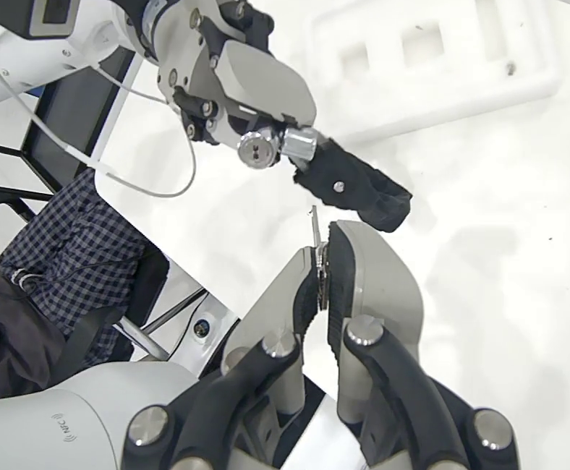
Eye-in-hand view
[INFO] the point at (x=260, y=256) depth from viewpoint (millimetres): 564
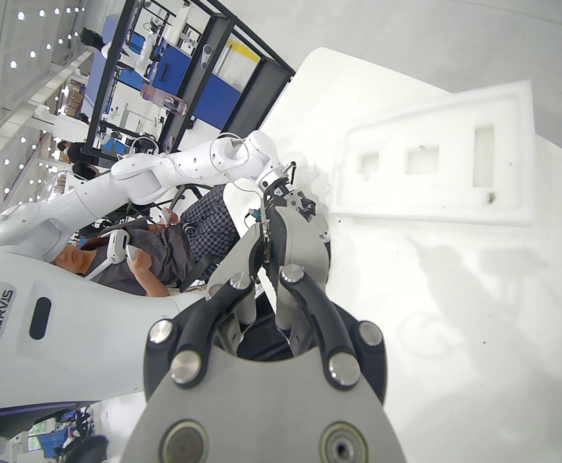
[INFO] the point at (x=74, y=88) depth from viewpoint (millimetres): 4119
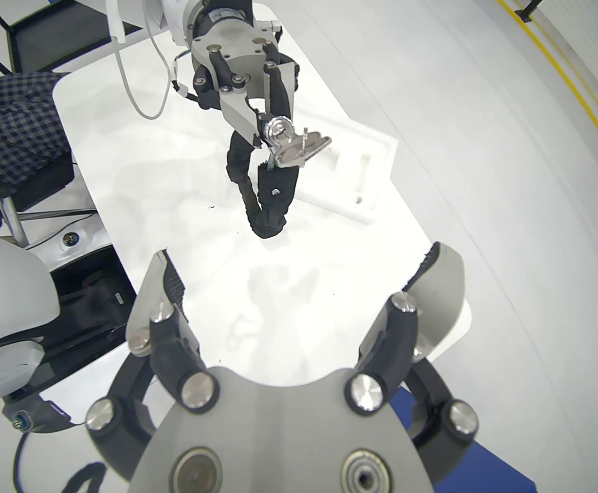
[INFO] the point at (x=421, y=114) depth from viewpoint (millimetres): 1298
